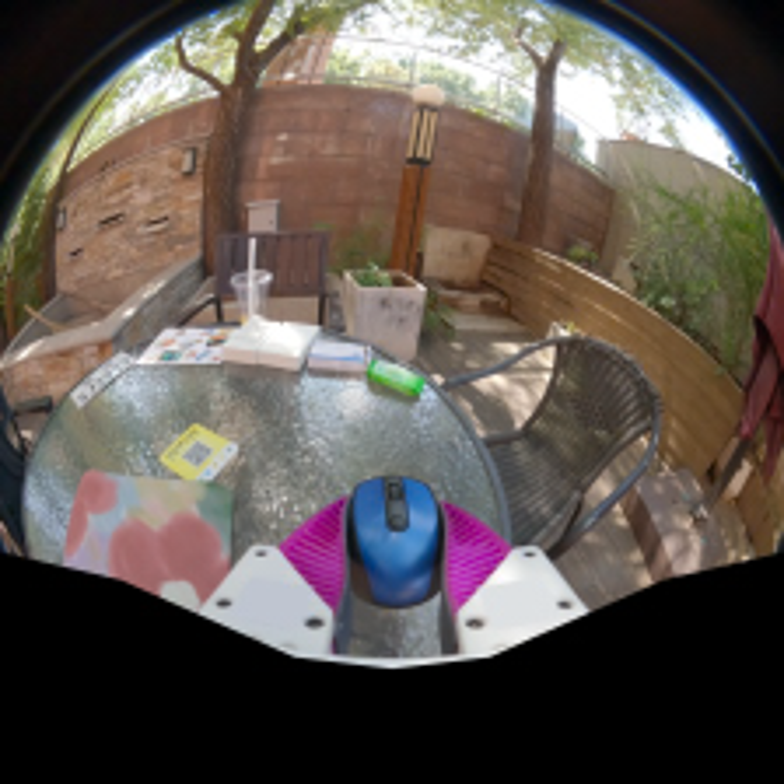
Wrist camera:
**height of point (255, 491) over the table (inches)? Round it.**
0 inches

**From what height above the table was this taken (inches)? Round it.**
11 inches

